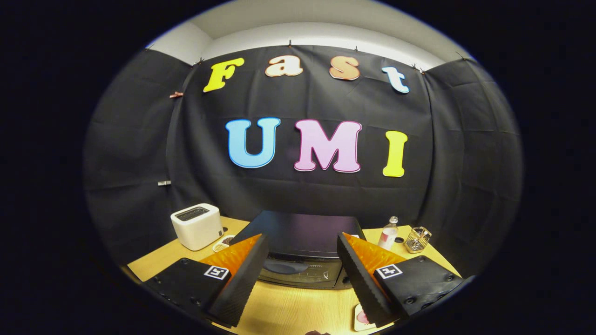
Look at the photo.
> Find the distance between the black toaster oven @ (x=300, y=251) and the camera.
Options: 292 millimetres | 593 millimetres | 416 millimetres | 205 millimetres
292 millimetres
> Give the depth of the small bottle @ (x=388, y=233) relative to the camera.
Options: 441 millimetres | 307 millimetres | 633 millimetres
441 millimetres
> Which of the point at (x=237, y=148) and the white toaster @ (x=197, y=226) is the camera farther from?
Options: the white toaster @ (x=197, y=226) | the point at (x=237, y=148)
the point at (x=237, y=148)
